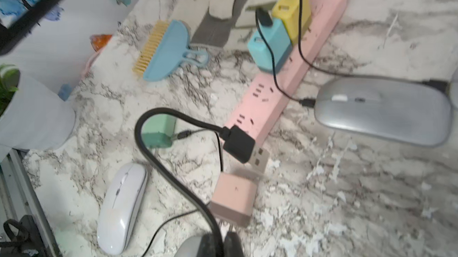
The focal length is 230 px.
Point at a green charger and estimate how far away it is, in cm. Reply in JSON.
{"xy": [159, 125], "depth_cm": 32.8}
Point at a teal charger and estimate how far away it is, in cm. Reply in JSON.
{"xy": [274, 32], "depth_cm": 24.2}
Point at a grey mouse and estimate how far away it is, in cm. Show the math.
Pixel: (401, 111)
Endpoints: (378, 136), (389, 79)
Apparent span = sqrt((389 - 378)^2 + (136 - 79)^2) = 58 px
Real span ≈ 5.8 cm
Distance from the camera = focal length * real span / apparent span = 230 * 5.8 / 58 = 23.0 cm
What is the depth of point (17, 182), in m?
0.474
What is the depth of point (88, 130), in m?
0.441
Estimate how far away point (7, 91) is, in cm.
37.3
